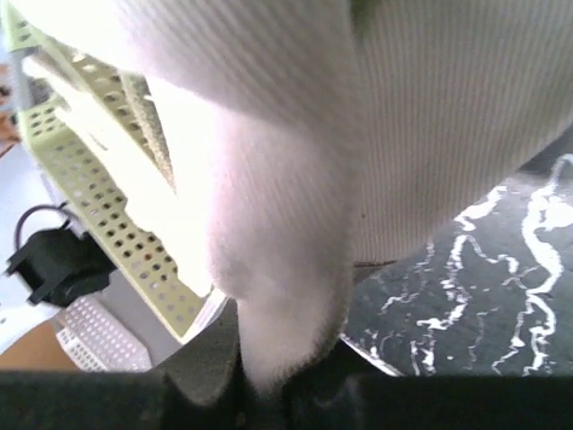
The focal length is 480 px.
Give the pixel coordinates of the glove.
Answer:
(290, 114)

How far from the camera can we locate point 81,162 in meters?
0.525

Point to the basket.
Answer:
(91,161)

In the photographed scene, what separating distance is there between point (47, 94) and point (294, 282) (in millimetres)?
480

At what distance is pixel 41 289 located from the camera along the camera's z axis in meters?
0.519

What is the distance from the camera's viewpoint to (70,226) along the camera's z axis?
59.1 cm

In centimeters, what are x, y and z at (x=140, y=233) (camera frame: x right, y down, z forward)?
(-15.9, 2.1, 51.4)

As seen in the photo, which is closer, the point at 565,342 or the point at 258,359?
the point at 258,359

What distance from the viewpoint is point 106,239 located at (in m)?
0.503

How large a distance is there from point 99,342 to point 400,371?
747 mm

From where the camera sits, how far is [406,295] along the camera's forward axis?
13.44 inches

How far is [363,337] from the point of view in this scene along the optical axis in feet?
1.326

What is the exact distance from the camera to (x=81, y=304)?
0.989m

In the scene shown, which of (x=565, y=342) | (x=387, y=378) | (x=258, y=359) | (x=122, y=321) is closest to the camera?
(x=387, y=378)

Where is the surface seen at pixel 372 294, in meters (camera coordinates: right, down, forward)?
(0.067, 0.061, 0.367)

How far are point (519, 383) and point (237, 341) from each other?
0.065 m

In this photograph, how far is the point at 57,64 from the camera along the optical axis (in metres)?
0.371

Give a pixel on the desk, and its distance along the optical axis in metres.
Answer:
(533, 271), 0.262 metres

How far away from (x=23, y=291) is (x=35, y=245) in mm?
53

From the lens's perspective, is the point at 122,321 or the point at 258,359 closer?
the point at 258,359
